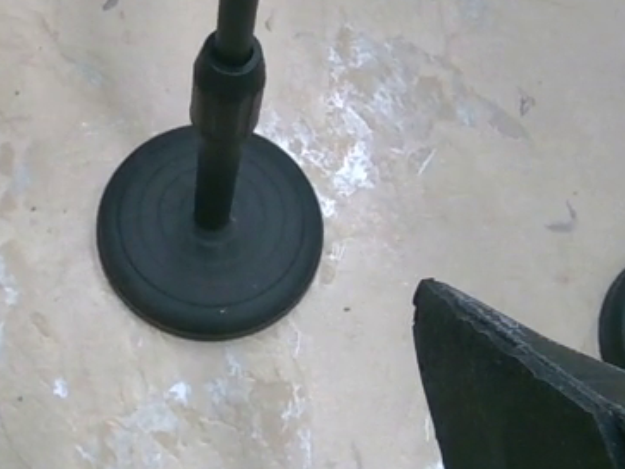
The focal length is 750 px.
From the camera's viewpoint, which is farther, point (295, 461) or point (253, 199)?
point (253, 199)

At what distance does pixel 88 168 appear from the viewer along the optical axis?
1.212 ft

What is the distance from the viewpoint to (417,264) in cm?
38.1

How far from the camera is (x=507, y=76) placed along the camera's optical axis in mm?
435

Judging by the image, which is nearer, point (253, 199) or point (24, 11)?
point (253, 199)

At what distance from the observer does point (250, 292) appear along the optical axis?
0.347 m

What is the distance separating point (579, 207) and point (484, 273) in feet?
0.220

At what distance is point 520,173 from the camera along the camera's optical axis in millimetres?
412

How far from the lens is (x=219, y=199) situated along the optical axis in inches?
12.58

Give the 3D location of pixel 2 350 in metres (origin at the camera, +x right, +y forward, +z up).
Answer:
(-0.142, 0.327, -0.054)

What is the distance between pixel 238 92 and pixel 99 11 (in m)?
0.211

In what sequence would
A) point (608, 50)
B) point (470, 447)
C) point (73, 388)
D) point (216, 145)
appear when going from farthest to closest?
point (608, 50) → point (73, 388) → point (216, 145) → point (470, 447)

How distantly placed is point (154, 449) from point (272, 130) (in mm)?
173

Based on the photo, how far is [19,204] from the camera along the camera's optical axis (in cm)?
35.5

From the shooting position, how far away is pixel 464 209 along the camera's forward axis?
1.303ft

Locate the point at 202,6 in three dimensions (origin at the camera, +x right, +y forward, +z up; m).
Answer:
(-0.064, 0.420, 0.131)

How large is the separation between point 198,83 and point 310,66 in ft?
0.604

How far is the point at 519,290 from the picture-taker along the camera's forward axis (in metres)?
0.385

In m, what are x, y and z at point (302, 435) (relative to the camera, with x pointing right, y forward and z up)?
(-0.006, 0.339, -0.089)

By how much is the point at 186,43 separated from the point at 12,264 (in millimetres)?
156

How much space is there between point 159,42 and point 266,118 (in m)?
0.075

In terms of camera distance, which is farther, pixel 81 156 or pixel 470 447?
pixel 81 156

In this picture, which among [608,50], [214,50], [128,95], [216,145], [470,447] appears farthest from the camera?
[608,50]
